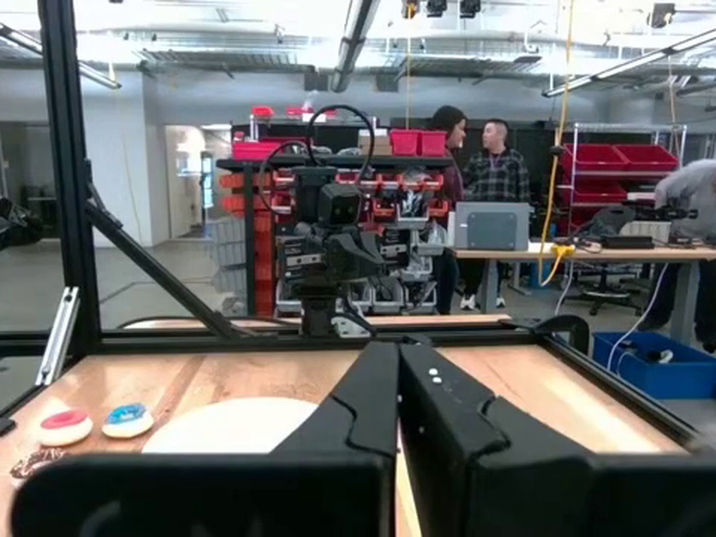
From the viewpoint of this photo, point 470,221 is 224.3 centimetres away.
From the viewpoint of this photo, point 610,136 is 501.3 centimetres away.
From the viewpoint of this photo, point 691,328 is 288.3 centimetres away.
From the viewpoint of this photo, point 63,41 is 65.8 centimetres away.
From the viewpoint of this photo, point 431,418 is 7.2 centimetres away.
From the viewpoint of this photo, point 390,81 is 500.6 centimetres away.
